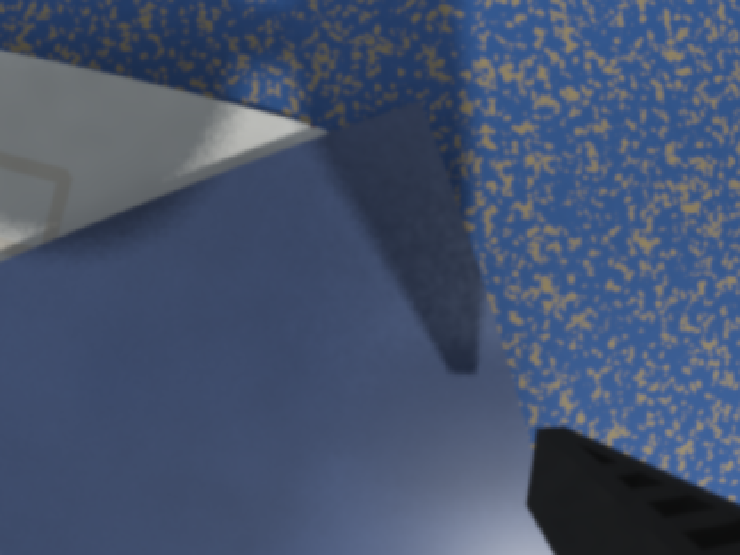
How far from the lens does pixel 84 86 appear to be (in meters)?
0.118

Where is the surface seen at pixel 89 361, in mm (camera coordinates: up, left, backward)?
(-15, 51, -120)

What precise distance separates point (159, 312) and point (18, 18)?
0.212 feet

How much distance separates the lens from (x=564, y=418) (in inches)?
5.24

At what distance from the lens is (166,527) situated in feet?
0.407

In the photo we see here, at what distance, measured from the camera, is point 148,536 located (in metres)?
0.124

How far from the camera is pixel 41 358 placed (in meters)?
0.119

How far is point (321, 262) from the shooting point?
0.399 ft

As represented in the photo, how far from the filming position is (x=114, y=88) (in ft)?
0.390

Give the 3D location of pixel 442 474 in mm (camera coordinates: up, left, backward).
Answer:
(-36, -14, -127)

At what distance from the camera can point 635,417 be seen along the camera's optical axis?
5.28 inches
